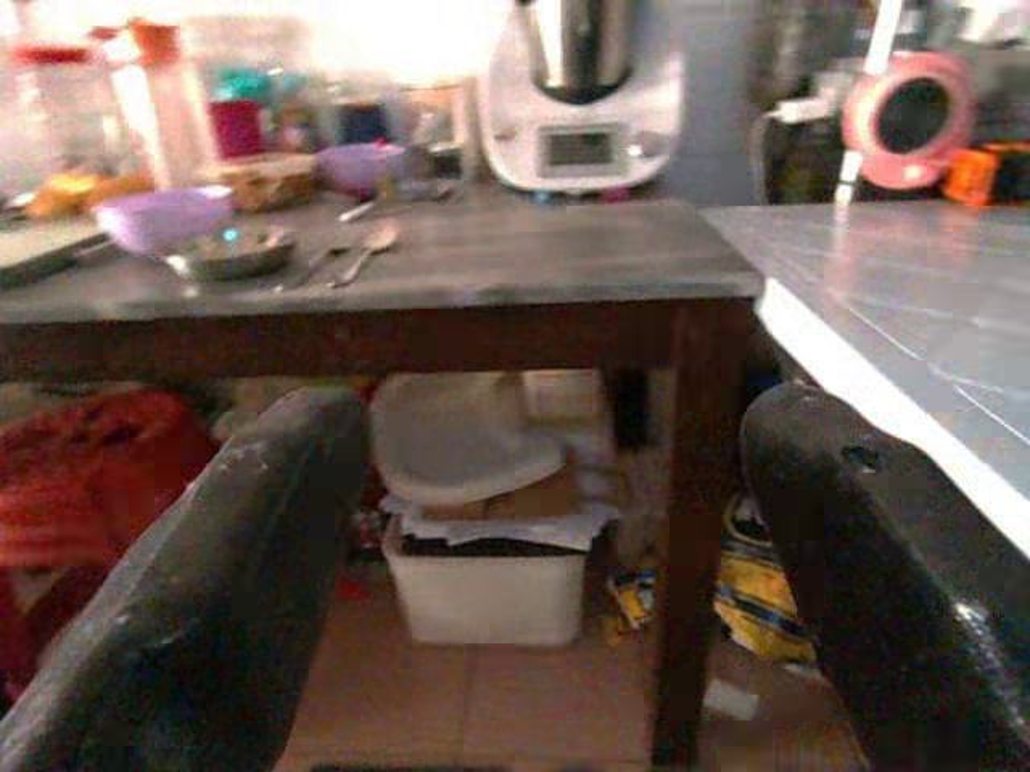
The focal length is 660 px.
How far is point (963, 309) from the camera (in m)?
0.455
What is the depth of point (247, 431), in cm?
7.9
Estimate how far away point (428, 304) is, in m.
0.567
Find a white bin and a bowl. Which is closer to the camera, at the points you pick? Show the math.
White bin: pixel (520, 602), depth ≈ 104.1 cm
Bowl: pixel (137, 234), depth ≈ 68.6 cm
Comparison: 68.6 < 104.1
Closer to the camera: bowl
